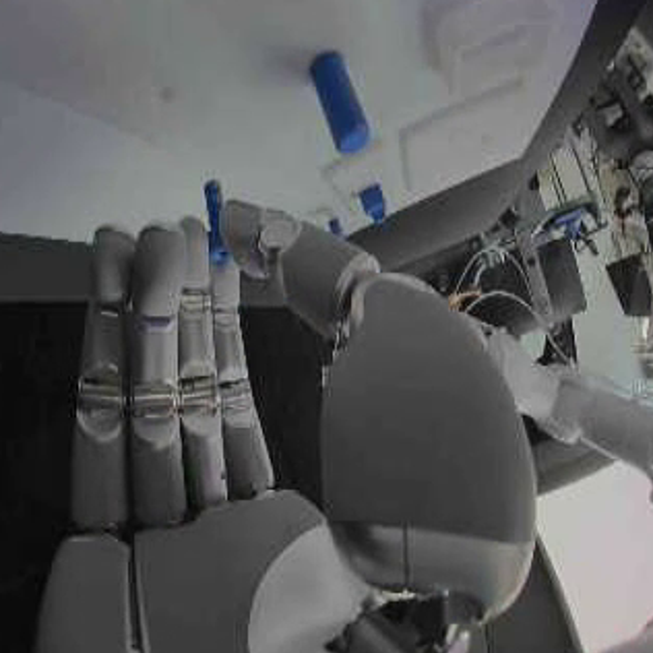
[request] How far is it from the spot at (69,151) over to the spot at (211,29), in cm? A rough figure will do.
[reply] Roughly 9 cm in a straight line.
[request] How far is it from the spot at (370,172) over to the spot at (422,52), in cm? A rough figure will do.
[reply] Roughly 11 cm in a straight line.
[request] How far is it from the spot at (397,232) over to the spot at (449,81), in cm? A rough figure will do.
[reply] Roughly 31 cm in a straight line.
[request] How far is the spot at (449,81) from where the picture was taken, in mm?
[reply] It's roughly 154 mm from the lens.
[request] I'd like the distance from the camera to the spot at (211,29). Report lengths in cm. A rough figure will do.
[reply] Close to 8 cm.
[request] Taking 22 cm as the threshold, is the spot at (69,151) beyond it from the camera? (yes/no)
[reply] No.
